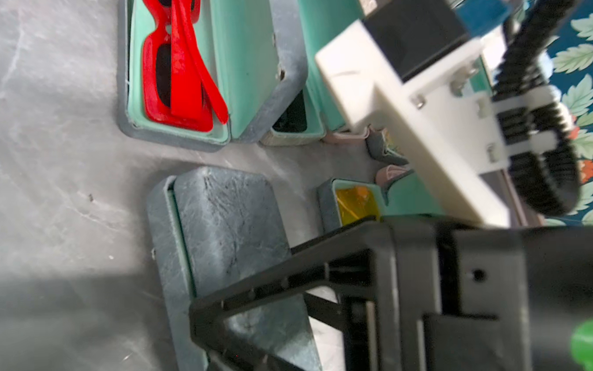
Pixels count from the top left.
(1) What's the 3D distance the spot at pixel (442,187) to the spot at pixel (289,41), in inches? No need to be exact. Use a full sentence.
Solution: As the crow flies, the spot at pixel (442,187) to the spot at pixel (289,41) is 4 inches.
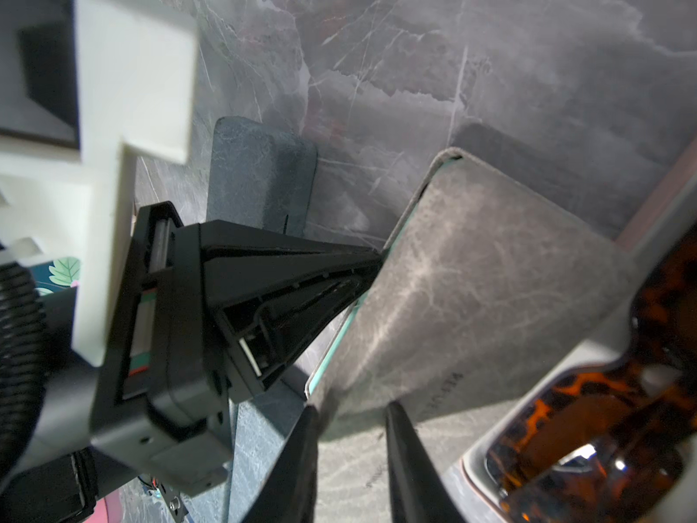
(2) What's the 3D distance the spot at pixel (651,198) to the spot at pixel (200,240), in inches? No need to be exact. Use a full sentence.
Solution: As the crow flies, the spot at pixel (651,198) to the spot at pixel (200,240) is 6 inches.
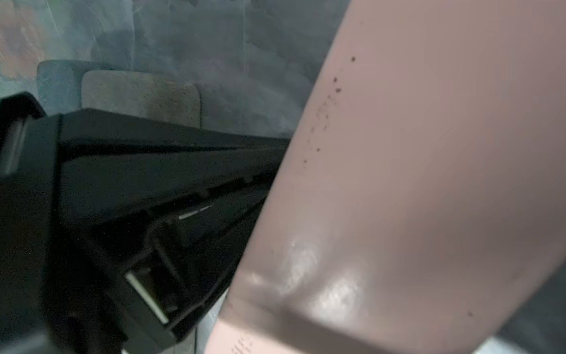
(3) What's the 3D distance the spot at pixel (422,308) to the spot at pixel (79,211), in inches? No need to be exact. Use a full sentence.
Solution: As the crow flies, the spot at pixel (422,308) to the spot at pixel (79,211) is 3 inches.
